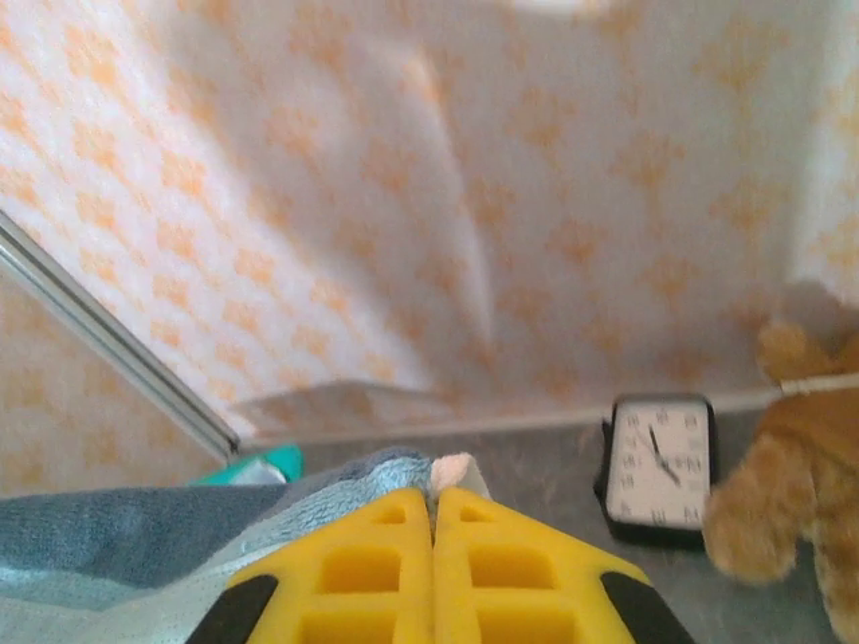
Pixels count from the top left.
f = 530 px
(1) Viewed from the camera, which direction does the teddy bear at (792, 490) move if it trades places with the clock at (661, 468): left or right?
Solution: left
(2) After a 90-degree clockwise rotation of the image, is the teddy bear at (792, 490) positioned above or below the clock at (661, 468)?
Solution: below
